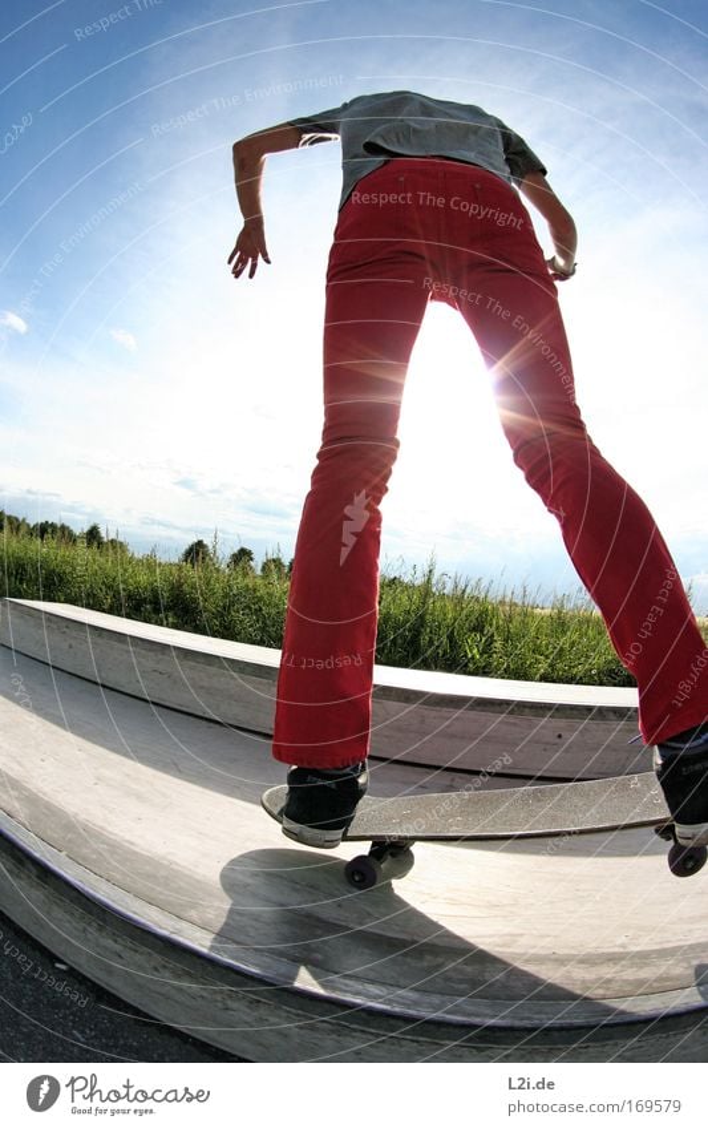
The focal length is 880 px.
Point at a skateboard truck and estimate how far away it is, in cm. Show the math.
Pixel: (380, 864)
Opposite edges: (347, 878), (411, 849)
Span in pixels = √((411 − 347)² + (878 − 849)²) = 70 px
True span ≈ 10.9 cm
Distance = focal length × true span ÷ span in pixels = 880 × 10.9 ÷ 70 = 137.0 cm
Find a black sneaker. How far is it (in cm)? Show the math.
Pixel: (323, 803)
Opposite edges: (290, 837), (364, 760)
Span in pixels = √((364 − 290)² + (837 − 760)²) = 107 px
True span ≈ 15.5 cm
Distance = focal length × true span ÷ span in pixels = 880 × 15.5 ÷ 107 = 127.5 cm
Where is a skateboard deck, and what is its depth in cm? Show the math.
Pixel: (500, 820)
Opposite edges: (276, 820), (667, 812)
Span in pixels = √((667 − 276)² + (820 − 812)²) = 391 px
True span ≈ 60.7 cm
Distance = focal length × true span ÷ span in pixels = 880 × 60.7 ÷ 391 = 136.6 cm
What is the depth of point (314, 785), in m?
1.267
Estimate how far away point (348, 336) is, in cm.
131.8
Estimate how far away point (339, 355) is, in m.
1.323
